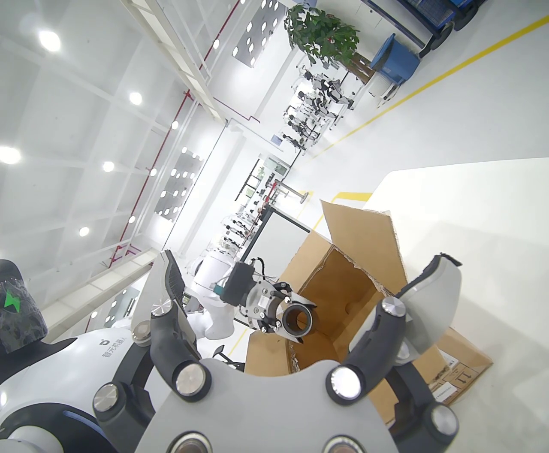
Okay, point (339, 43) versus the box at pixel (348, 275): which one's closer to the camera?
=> the box at pixel (348, 275)
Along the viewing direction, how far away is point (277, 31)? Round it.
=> ~478 cm
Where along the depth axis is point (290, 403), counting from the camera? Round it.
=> ~5 cm
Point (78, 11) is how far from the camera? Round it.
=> ~188 cm
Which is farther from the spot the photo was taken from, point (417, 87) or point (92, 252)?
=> point (92, 252)
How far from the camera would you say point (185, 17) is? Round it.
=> ~301 cm
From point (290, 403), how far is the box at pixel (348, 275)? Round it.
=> ~46 cm
